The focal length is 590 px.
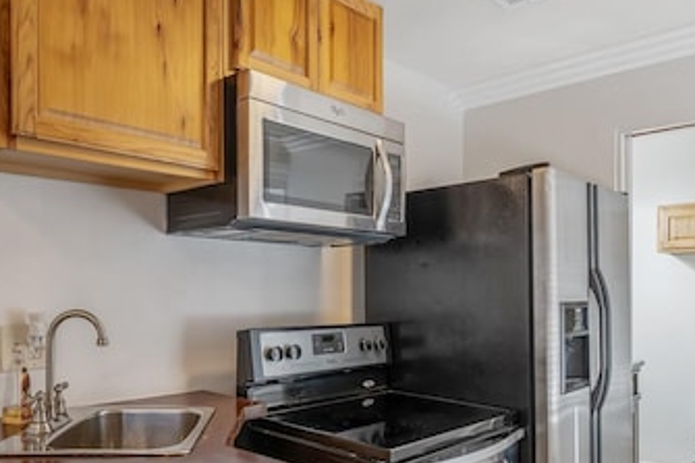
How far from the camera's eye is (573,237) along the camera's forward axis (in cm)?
221

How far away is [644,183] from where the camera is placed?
4.24m

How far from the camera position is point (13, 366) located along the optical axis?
4.94ft

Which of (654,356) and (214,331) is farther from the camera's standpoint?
(654,356)

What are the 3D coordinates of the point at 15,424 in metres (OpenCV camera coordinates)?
(-0.85, 0.50, 1.42)

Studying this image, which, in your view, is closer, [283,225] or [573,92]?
[283,225]

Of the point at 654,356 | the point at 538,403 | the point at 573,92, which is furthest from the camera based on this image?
the point at 654,356

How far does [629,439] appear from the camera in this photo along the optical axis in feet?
8.26

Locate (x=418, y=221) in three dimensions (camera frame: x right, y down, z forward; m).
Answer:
(0.28, -0.03, 2.44)

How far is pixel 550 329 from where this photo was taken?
2051 mm

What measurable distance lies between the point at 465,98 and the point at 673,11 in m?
1.08

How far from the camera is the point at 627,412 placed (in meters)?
2.53

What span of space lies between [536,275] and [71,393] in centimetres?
154

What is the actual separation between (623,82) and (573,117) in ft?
0.85

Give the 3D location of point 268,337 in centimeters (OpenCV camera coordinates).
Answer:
(-28, 37, 201)

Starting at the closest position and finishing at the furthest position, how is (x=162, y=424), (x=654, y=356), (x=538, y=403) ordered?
1. (x=162, y=424)
2. (x=538, y=403)
3. (x=654, y=356)

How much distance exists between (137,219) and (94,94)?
55 centimetres

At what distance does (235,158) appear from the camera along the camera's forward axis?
1646 millimetres

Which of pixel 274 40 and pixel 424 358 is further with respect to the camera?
pixel 424 358

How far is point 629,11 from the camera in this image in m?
2.55

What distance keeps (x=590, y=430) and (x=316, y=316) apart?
114cm

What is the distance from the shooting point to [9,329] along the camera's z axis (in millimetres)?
1508

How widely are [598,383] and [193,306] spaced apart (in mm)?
1575
